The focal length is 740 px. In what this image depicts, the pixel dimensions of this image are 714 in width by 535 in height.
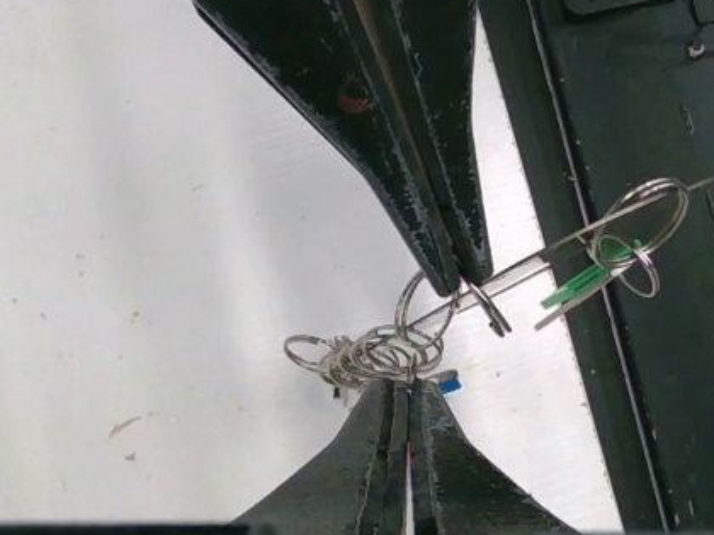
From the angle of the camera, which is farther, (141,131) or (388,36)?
(141,131)

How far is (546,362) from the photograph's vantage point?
14.66 inches

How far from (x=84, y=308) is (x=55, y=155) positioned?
0.270ft

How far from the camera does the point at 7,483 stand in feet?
1.252

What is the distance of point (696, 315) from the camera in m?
0.373

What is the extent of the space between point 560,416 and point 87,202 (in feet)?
0.882

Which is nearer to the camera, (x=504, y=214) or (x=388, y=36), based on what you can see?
(x=388, y=36)

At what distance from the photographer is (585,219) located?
0.389 meters

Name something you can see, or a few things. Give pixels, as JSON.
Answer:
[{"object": "green key", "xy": [585, 284]}]

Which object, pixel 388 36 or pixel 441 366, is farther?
pixel 441 366

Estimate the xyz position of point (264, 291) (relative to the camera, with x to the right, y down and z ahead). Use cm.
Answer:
(-4.7, 1.3, 38.6)

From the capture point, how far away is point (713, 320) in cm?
37.2

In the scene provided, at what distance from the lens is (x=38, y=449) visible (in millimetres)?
383

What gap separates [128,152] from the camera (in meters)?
0.401

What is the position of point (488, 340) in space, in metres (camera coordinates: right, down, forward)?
(0.068, 0.038, 0.376)

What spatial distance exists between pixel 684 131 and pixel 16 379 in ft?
1.223

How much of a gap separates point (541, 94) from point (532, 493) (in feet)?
0.699

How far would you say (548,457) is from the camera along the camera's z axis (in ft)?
1.200
